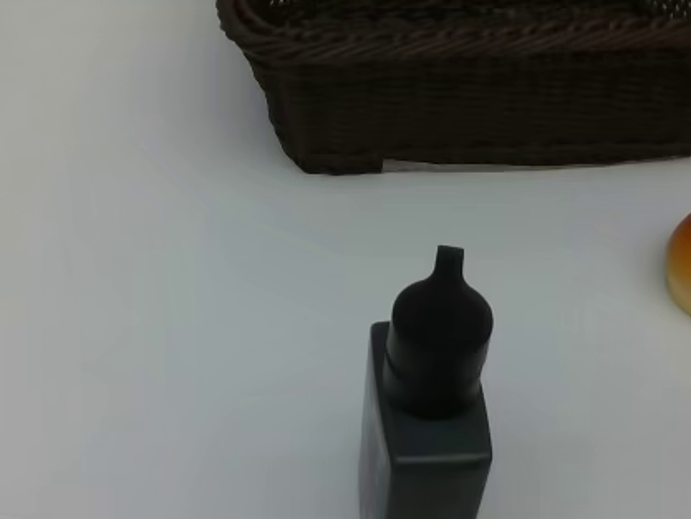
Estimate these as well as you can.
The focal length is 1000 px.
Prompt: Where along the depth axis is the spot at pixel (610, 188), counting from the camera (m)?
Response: ~0.54 m.

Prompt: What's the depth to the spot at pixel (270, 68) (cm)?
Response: ~46 cm.

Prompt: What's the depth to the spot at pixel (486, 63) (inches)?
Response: ~19 in.

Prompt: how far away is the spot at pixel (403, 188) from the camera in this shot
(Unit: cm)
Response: ~53 cm.

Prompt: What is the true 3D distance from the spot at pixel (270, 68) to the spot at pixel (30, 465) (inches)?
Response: ~8 in.

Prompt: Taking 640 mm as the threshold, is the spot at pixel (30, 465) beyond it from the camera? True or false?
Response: False.

